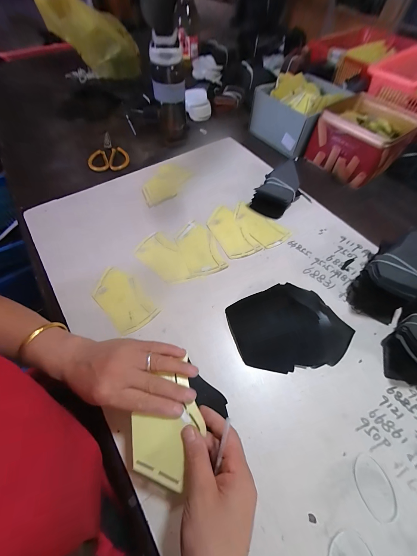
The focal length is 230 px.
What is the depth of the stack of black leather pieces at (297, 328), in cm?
36.7
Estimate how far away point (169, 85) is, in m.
0.554
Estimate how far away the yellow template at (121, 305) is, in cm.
39.7
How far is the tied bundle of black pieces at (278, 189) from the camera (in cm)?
52.3
